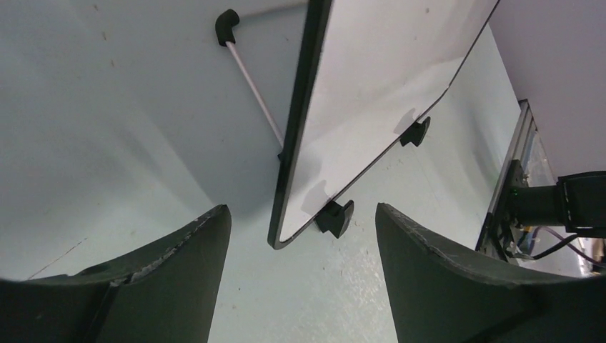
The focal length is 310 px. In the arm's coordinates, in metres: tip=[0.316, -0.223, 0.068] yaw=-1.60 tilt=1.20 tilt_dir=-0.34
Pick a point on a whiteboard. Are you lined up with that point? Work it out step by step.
Whiteboard: at (398, 43)
Where the gripper would land if lowered vertically: (289, 212)
Gap right in the image ≈ 0.029 m
Gap up in the image ≈ 0.081 m
Image right, in the arm's axes = (cos(yaw), sin(yaw)) = (cos(-1.60), sin(-1.60)) = (-0.029, -1.000)
Image up, in the arm's axes = (-sin(yaw), cos(yaw)) = (1.000, -0.029)
Move = gap right × image right + gap up × image up = 0.029 × (-0.029, -1.000) + 0.081 × (1.000, -0.029) = (0.080, -0.031) m
Target = tip + move = (0.316, -0.223) + (0.080, -0.031) = (0.396, -0.254) m
Distance to move = √(0.080² + (-0.031)²) = 0.086 m
Lined up (within 0.02 m)? 0.086 ≥ 0.02, so no
